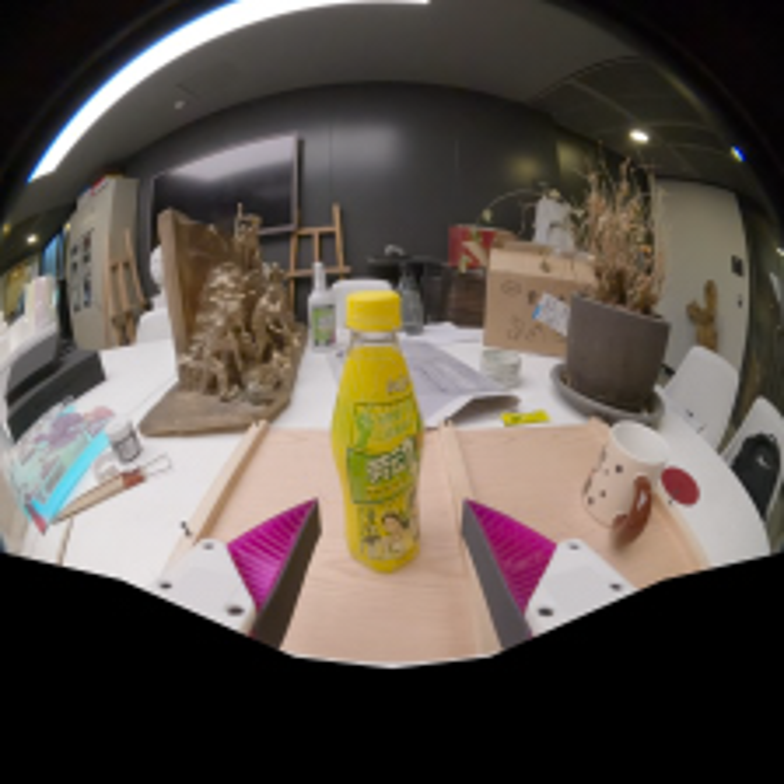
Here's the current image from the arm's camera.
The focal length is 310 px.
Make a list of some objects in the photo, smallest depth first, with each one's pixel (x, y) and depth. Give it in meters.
yellow beverage bottle: [376, 418]; 0.177 m
wooden tray: [432, 610]; 0.200 m
white spotted mug: [617, 491]; 0.241 m
gray plant pot: [614, 358]; 0.412 m
small glass jar: [498, 365]; 0.565 m
cardboard box: [519, 274]; 0.708 m
clear glass bottle: [411, 299]; 0.876 m
white chair: [155, 323]; 1.356 m
black television screen: [257, 176]; 1.791 m
wooden easel: [295, 274]; 2.183 m

